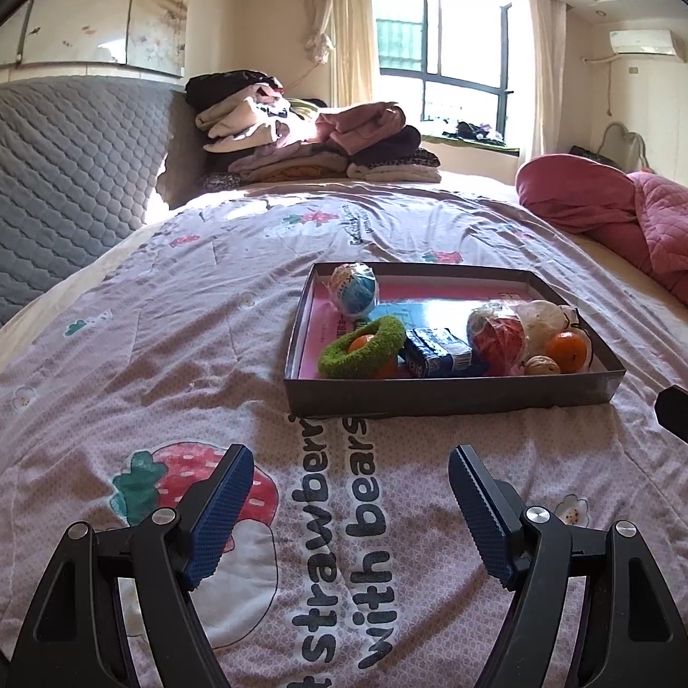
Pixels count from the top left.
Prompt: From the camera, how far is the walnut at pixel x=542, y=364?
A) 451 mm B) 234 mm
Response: B)

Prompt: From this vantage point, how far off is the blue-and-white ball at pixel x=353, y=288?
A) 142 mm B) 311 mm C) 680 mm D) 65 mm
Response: B)

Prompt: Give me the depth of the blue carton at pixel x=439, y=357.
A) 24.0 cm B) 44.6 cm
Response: A)

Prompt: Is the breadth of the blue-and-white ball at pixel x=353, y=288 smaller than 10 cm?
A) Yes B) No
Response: A)

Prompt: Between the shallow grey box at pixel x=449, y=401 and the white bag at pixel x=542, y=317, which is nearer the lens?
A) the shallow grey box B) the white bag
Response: A)

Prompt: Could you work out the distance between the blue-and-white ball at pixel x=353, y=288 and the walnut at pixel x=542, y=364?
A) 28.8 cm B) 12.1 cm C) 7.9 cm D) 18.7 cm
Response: D)

